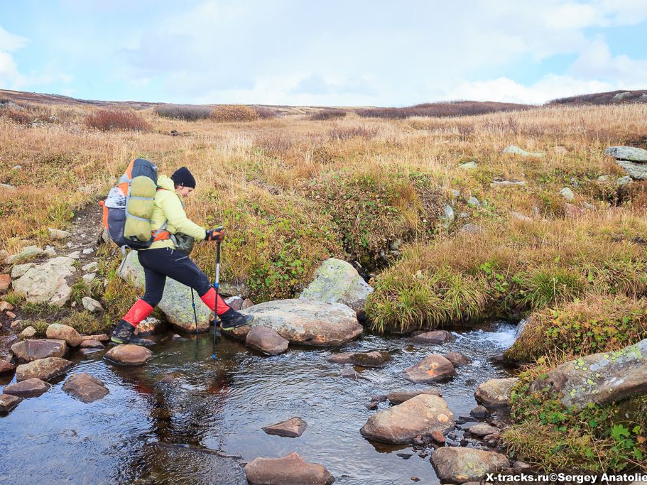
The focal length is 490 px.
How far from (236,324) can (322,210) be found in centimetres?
438

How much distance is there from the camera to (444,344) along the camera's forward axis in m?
8.22

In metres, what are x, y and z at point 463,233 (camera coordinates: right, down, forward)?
(3.36, -0.21, 11.89)

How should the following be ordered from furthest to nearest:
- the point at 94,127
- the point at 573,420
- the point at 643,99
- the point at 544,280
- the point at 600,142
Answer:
the point at 643,99 > the point at 94,127 > the point at 600,142 > the point at 544,280 > the point at 573,420

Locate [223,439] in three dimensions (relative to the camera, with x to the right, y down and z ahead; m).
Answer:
(-1.10, 2.17, 5.39)

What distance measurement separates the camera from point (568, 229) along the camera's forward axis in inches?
454

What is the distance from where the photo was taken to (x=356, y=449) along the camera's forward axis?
5218 mm

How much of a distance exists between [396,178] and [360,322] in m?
4.79

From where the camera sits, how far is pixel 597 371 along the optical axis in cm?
514

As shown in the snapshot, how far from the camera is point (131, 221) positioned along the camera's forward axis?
265 inches

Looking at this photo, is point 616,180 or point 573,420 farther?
point 616,180

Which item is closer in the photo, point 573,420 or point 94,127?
point 573,420

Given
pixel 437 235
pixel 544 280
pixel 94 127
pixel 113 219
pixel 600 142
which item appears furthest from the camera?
pixel 94 127

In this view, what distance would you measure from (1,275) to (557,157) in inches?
680

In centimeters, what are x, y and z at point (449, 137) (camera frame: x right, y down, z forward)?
(552, -462, 2173)

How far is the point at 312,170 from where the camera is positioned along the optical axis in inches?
578

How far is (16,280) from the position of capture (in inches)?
375

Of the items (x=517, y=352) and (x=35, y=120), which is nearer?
(x=517, y=352)

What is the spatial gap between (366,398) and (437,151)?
44.7ft

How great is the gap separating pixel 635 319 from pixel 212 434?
5.62 m

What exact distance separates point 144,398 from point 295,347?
2.60 metres

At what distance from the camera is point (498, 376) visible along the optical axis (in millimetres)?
6893

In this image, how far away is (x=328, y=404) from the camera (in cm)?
618
